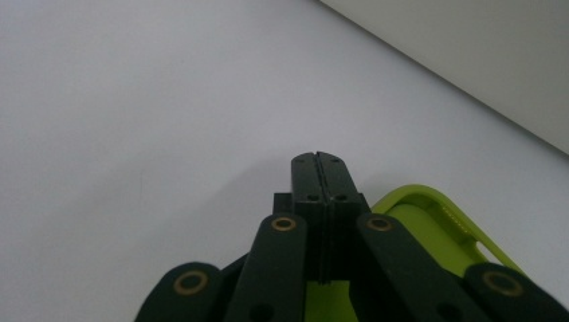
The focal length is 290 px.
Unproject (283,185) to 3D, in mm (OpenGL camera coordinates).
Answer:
(0, -10, -112)

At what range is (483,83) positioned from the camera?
0.126 metres

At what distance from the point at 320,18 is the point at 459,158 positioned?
0.322 feet

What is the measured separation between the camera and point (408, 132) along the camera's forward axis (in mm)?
128

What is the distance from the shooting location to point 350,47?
14.6 centimetres

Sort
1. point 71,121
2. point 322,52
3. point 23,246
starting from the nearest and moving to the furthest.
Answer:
point 23,246 < point 71,121 < point 322,52

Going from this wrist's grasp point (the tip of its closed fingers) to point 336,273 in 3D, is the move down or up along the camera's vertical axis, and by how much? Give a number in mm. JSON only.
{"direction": "down", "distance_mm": 22}

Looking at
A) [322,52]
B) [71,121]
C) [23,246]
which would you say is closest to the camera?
[23,246]

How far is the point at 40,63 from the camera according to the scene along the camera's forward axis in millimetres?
128

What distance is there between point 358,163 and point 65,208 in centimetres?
11.1

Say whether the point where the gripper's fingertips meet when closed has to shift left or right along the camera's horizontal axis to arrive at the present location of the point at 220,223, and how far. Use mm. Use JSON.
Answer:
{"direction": "left", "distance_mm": 33}

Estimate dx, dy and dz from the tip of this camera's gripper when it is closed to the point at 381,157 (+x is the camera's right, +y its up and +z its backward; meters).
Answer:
(0.031, 0.009, -0.008)

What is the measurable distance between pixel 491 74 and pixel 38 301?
7.24 inches

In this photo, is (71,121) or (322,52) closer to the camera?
(71,121)

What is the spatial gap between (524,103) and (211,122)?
0.428 ft

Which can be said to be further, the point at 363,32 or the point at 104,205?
the point at 363,32

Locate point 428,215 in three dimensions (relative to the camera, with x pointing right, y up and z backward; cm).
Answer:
(5.1, -1.9, -10.3)

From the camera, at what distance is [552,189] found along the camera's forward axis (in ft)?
0.396

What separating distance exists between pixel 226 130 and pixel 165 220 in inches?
1.66

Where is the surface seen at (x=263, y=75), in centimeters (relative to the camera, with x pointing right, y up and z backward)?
(-1.0, 3.9, -13.5)

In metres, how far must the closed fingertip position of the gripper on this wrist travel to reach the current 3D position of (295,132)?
0.022

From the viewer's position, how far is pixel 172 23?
0.473 feet

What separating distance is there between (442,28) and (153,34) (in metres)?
0.131

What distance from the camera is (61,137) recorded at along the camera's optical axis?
0.373 ft

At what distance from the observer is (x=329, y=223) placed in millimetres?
74

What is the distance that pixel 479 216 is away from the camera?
4.46 inches
